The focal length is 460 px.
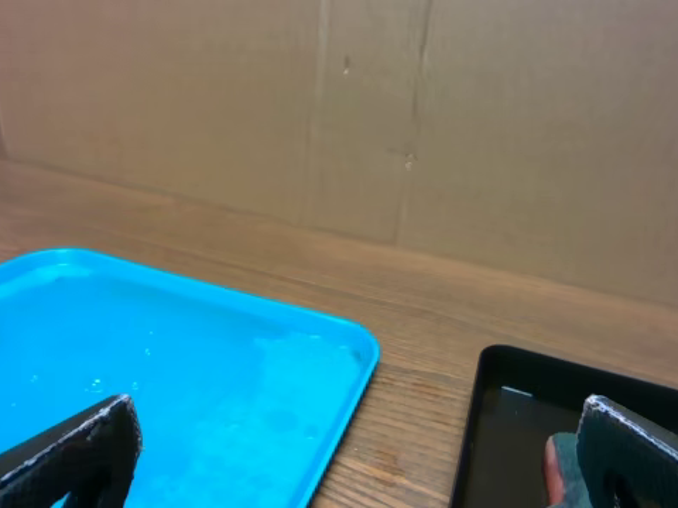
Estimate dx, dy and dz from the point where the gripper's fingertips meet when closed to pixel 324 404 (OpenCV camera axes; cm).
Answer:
(-1.4, 8.2, 26.2)

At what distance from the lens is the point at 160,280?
1.643ft

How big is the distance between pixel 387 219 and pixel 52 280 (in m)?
0.411

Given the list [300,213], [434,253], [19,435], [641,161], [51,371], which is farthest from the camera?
[300,213]

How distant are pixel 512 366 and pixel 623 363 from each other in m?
0.150

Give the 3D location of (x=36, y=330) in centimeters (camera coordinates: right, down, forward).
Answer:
(-27.0, 6.9, 41.7)

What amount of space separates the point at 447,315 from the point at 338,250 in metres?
0.191

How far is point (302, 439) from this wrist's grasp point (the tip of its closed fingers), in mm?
249

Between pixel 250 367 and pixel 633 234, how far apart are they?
0.468m

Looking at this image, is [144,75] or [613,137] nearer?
[613,137]

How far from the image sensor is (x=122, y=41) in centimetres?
72.0

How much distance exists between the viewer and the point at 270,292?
0.512 m

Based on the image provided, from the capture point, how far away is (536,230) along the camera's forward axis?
577 millimetres

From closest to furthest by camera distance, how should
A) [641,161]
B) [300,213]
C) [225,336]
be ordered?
[225,336] → [641,161] → [300,213]

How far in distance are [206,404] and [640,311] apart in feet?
1.632

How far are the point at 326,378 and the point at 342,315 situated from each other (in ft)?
0.344

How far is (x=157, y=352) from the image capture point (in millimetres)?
400

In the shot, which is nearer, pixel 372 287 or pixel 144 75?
pixel 372 287

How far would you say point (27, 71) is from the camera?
81.6 cm

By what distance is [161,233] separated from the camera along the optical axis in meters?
0.637

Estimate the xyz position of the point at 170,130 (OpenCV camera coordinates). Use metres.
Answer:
(-0.269, -0.198, 0.741)

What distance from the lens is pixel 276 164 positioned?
0.688 meters

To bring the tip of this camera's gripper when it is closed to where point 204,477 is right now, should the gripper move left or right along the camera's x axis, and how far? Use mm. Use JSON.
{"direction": "left", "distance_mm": 88}

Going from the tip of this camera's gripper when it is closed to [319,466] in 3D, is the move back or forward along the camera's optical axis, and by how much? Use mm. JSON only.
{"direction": "forward", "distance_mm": 193}

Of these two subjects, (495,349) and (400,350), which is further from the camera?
(400,350)

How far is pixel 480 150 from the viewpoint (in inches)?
22.41

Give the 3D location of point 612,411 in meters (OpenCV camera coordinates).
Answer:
(0.050, 0.029, 0.082)
